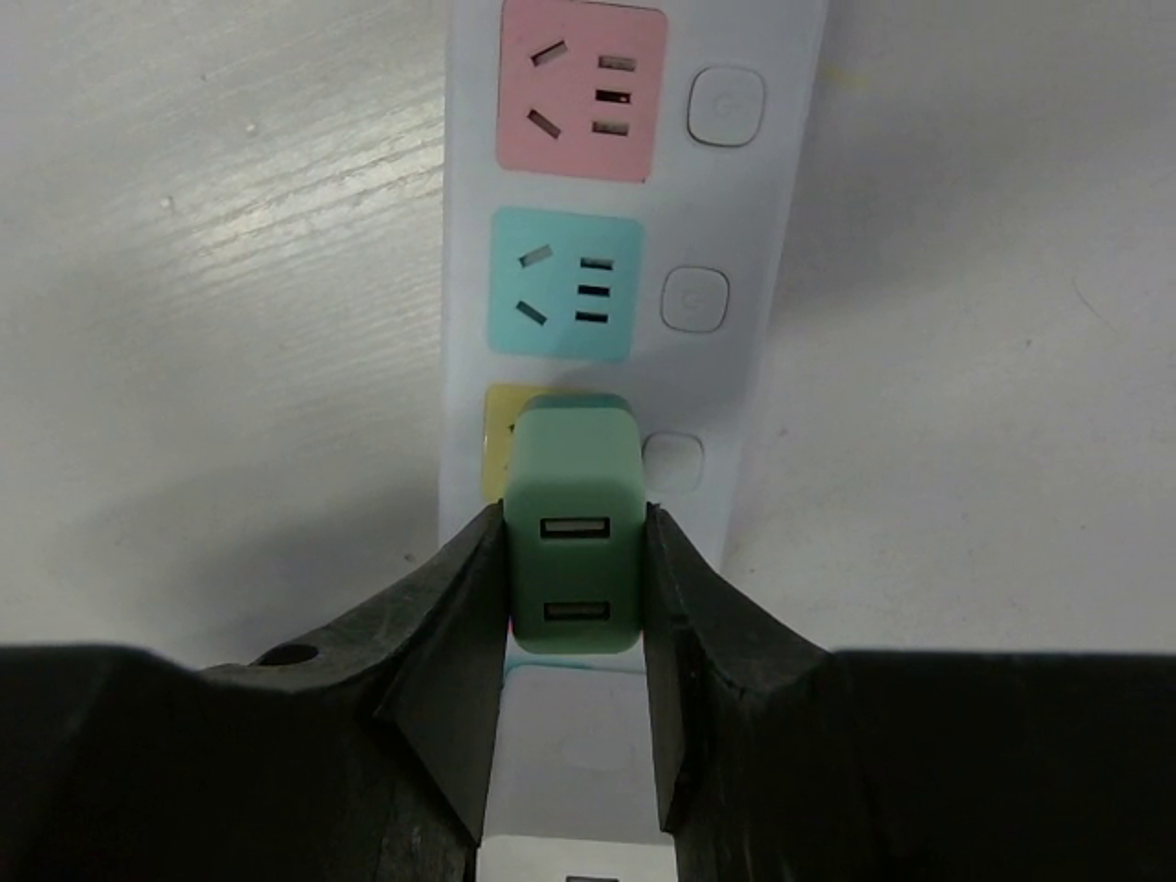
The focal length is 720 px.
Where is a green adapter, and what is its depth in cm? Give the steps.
Pixel: (574, 504)
Edge pixels: (506, 524), (642, 524)
Apparent size = 642 - 506 = 136 px
Actual size ≈ 2.6 cm
Distance = focal length × actual size / apparent size = 720 × 2.6 / 136 = 13.8 cm
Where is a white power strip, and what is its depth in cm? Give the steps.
Pixel: (621, 136)
Edge pixels: (445, 265), (774, 283)
Apparent size = √((774 - 445)² + (283 - 265)²) = 329 px
Actual size ≈ 7.4 cm
Distance = focal length × actual size / apparent size = 720 × 7.4 / 329 = 16.2 cm
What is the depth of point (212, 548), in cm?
22.8
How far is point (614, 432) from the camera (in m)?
0.15
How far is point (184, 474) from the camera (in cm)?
21.7
